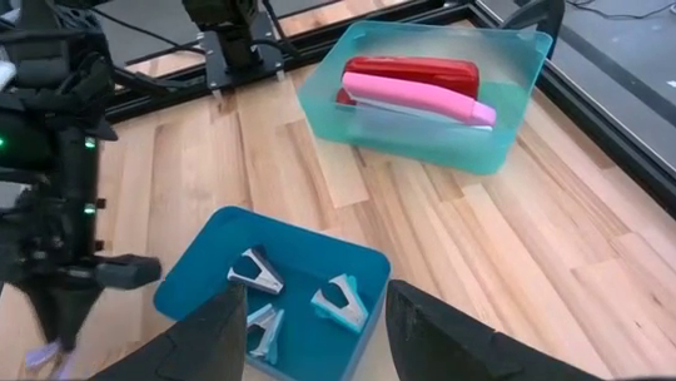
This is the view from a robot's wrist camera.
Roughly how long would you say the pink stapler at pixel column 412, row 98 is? 17.3 centimetres
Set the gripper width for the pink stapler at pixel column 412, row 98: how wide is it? 3.5 centimetres
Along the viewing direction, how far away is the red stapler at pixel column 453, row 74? 48.5 centimetres
